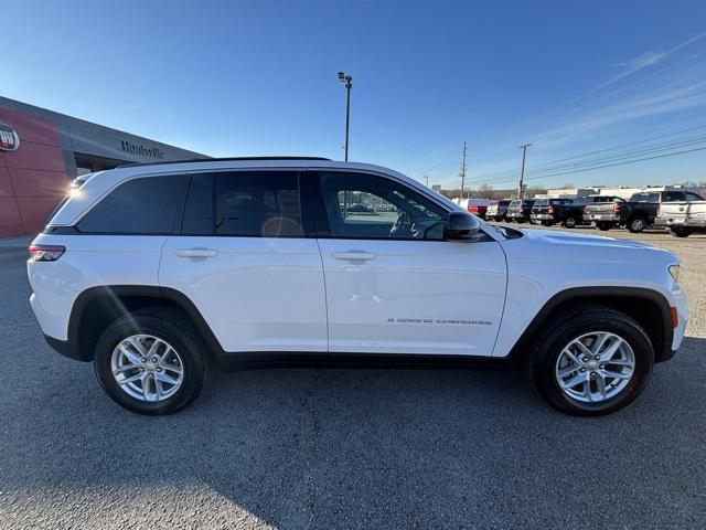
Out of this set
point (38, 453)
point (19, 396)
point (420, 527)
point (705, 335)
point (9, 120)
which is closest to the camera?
point (420, 527)

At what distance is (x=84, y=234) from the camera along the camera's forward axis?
2.40 m

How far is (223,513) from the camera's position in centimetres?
176

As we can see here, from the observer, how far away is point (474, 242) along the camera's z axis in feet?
7.68

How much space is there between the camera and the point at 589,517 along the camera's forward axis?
1.74 metres

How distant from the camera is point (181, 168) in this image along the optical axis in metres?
2.52

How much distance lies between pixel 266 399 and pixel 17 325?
12.7 ft

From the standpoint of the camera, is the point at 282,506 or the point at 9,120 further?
the point at 9,120

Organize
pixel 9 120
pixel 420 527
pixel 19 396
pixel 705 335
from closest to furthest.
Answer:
pixel 420 527 → pixel 19 396 → pixel 705 335 → pixel 9 120

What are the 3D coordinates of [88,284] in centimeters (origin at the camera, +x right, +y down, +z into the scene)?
(-189, 14, 238)

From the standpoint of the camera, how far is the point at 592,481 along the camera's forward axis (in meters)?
1.95

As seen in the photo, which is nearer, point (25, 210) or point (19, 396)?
point (19, 396)

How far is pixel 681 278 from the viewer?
651 cm

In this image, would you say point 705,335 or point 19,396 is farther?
point 705,335

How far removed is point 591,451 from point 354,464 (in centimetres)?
156

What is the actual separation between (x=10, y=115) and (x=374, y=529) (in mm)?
18161

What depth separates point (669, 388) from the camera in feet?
9.30

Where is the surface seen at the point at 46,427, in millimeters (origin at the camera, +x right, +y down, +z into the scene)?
(-2196, 1167, 2381)

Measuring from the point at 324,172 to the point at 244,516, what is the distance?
220cm

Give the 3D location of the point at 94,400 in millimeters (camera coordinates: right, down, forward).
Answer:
(-2118, 1106, 2717)

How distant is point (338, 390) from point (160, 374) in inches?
55.4

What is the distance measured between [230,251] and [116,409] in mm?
1623

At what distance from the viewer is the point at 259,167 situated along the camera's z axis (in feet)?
8.28
